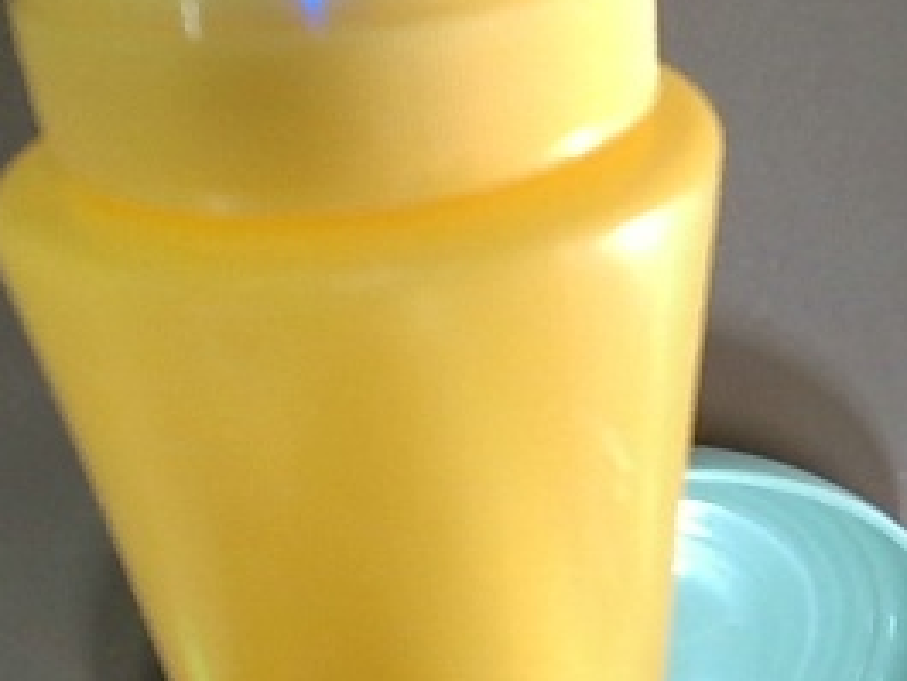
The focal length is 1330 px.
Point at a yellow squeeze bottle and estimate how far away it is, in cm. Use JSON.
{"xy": [354, 217], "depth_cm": 6.4}
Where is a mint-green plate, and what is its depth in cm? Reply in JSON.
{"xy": [819, 645], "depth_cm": 35.2}
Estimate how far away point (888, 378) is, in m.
0.305
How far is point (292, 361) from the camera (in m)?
0.064
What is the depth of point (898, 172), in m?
0.267
